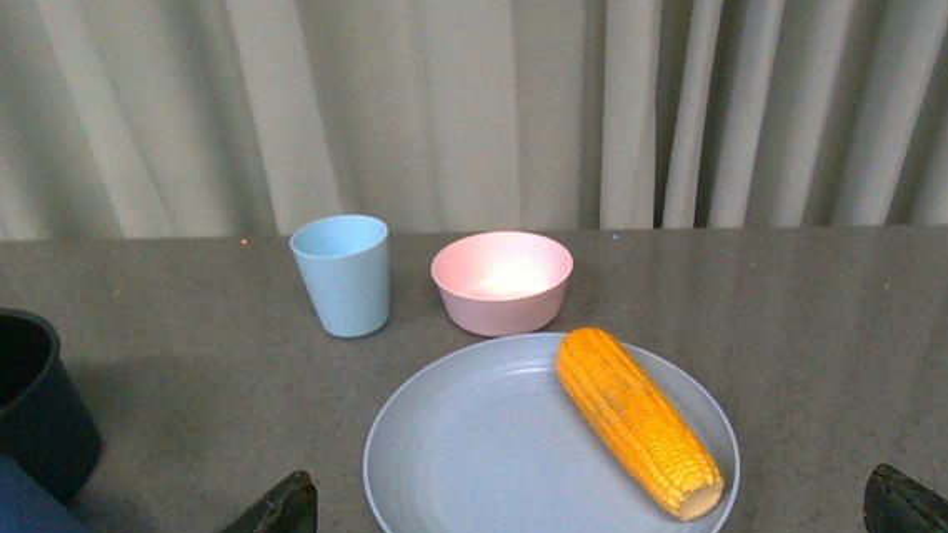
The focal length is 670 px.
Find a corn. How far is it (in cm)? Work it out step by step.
Pixel: (642, 418)
Endpoints: (609, 447), (669, 398)
Size in pixels = √((669 - 609)² + (447 - 398)²) = 77 px
Actual size ≈ 4.8 cm
Depth = focal length · actual size / size in pixels = 670 · 4.8 / 77 = 41.8 cm
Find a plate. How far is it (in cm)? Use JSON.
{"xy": [485, 480], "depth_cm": 41.1}
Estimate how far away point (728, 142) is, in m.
0.671
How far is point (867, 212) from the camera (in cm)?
72.5
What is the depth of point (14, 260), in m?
0.687
